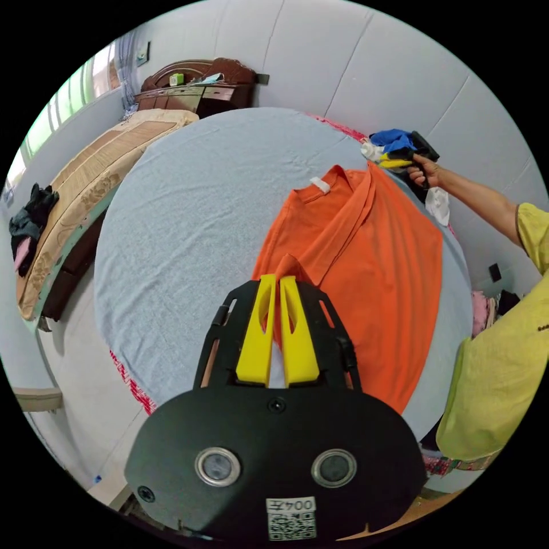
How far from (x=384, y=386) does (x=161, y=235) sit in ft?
1.805

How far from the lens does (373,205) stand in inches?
16.25

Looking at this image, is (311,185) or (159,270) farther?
(311,185)

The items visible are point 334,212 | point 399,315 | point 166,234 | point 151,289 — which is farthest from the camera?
point 334,212

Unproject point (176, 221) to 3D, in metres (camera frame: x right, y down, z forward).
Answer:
(-0.214, -0.124, 0.288)

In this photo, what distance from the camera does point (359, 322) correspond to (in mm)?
285

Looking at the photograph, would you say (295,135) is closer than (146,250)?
No

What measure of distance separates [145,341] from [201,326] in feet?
0.360

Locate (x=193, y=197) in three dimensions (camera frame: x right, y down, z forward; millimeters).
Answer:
(-196, -190, 314)

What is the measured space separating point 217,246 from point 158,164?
38.3 centimetres

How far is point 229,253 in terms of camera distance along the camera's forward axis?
28.9cm

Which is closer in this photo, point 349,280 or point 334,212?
point 349,280

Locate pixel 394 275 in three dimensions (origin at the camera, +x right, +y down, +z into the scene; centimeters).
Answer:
(29.6, -1.1, 34.8)

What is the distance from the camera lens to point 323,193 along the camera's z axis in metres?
0.386

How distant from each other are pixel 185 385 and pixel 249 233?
29.8 centimetres

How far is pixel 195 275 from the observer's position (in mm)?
263

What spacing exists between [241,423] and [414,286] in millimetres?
511

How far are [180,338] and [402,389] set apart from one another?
1.541ft

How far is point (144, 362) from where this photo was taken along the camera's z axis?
0.194 m

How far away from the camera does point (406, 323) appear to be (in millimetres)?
311

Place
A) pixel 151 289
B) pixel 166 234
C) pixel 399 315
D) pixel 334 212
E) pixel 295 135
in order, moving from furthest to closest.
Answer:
pixel 295 135 → pixel 334 212 → pixel 399 315 → pixel 166 234 → pixel 151 289

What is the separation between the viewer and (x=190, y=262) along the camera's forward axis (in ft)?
0.880

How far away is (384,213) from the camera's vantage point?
0.414m
